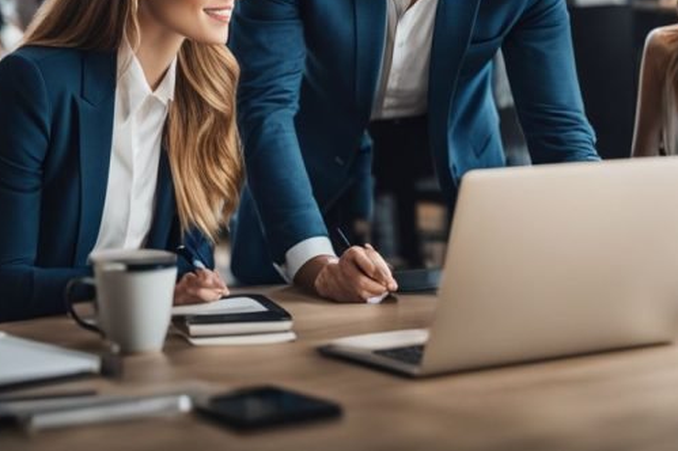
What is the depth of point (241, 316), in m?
2.006
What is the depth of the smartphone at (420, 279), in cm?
233.3
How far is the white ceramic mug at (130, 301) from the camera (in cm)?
187.0
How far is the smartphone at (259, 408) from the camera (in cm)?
163.0
